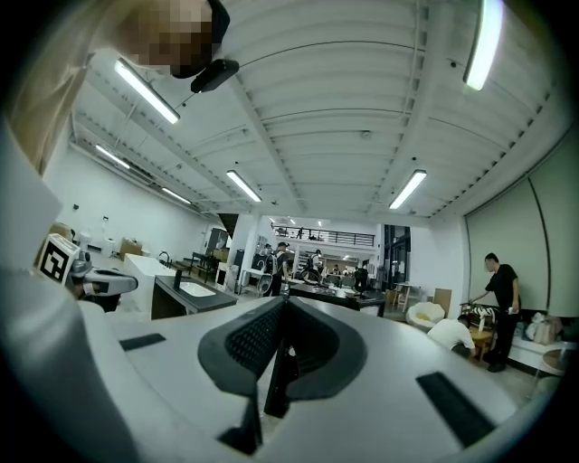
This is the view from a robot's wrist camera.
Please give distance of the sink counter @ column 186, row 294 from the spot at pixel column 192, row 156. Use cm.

269.8

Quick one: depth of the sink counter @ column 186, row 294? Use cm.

91.1

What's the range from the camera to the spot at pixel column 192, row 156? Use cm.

225.9

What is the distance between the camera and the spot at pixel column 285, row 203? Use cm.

381.7

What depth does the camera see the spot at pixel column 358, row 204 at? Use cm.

307.7

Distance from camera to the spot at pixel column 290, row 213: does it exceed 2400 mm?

Yes

